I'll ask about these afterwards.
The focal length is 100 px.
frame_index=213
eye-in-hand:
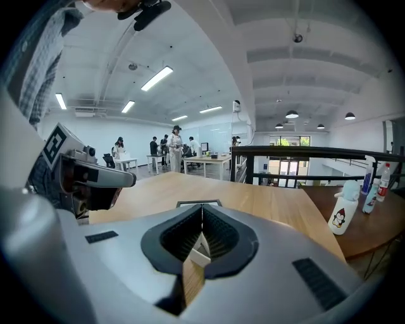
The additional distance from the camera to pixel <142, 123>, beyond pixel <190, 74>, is 7.3 feet.
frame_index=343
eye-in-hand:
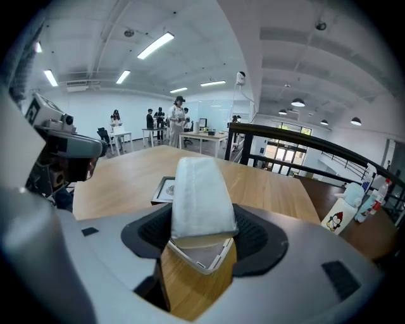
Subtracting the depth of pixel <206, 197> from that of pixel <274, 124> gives 16.0 feet.
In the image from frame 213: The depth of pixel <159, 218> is 0.2 feet.
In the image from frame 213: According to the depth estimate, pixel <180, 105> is 16.5 feet from the camera.
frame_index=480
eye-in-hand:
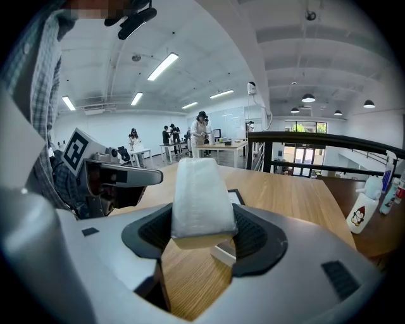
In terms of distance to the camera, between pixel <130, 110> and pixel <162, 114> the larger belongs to pixel <162, 114>.
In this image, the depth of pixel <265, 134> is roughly 2.1 feet.
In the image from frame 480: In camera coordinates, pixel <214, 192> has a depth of 0.3 feet.
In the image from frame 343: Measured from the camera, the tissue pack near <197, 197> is 0.3 feet away.
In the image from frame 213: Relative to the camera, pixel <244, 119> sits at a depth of 15.6 feet.
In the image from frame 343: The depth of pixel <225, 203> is 0.3 feet.
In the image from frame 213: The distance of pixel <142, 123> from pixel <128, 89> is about 7.7 feet.
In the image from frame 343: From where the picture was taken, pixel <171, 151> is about 2.6 feet away.
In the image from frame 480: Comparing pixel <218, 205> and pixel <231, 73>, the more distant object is pixel <231, 73>.
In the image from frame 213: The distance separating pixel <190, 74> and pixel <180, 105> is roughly 8.1 feet.
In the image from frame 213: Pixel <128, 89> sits 9.2 feet from the camera.
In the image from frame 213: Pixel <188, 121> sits 20.1 feet from the camera.
